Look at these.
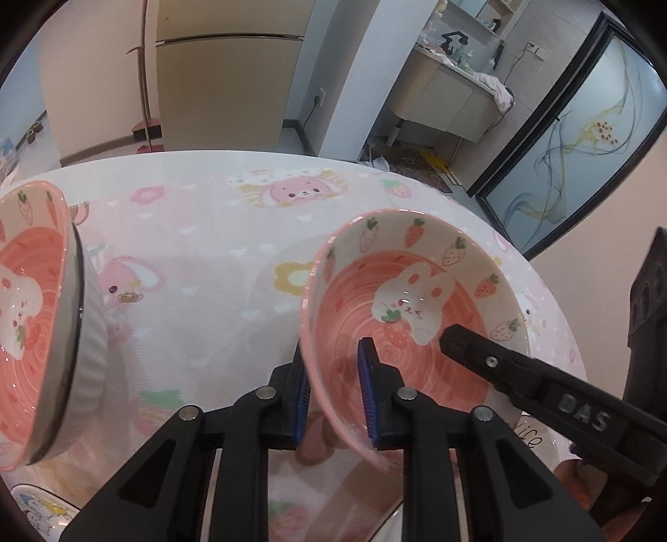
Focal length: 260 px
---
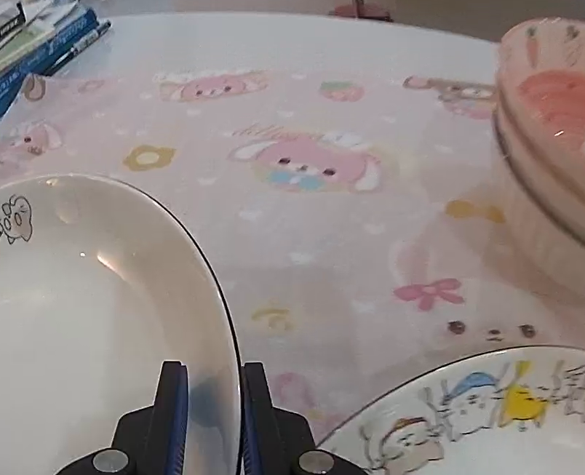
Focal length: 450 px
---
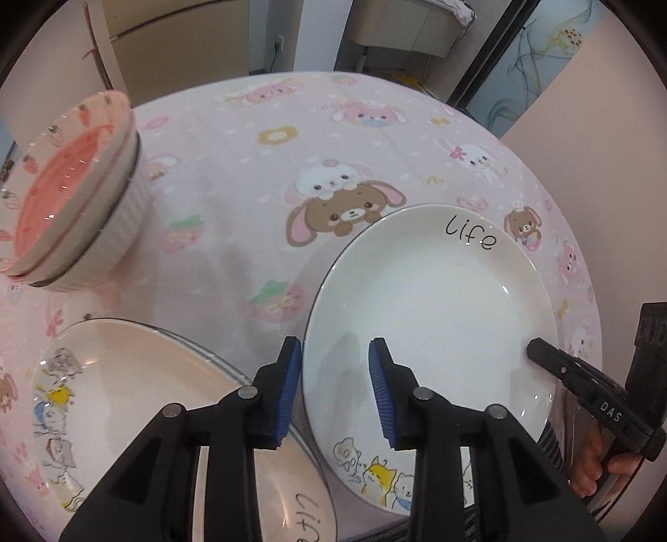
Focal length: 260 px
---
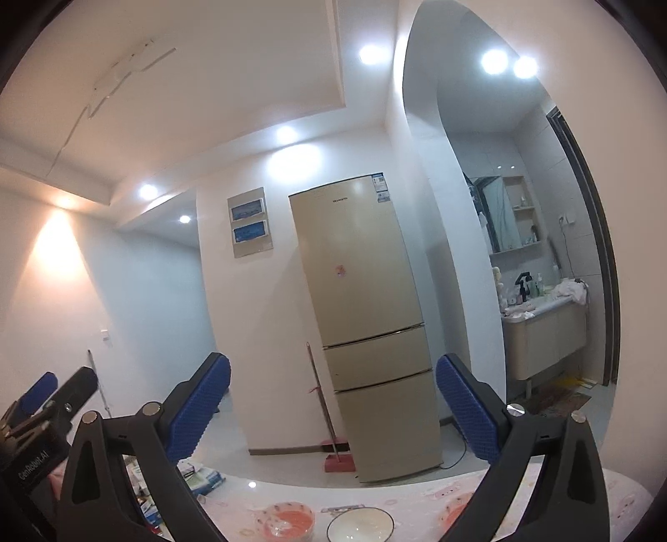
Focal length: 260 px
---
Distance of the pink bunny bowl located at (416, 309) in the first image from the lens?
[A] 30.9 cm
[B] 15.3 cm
B
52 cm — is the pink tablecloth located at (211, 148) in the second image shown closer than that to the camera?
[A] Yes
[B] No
A
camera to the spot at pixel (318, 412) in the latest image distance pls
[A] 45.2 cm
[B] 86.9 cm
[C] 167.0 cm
C
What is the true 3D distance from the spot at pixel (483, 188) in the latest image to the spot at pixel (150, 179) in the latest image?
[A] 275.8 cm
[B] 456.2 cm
A
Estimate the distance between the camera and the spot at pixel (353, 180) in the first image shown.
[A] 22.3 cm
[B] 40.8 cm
A
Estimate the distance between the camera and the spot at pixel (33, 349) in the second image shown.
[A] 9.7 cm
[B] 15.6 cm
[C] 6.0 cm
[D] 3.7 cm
B
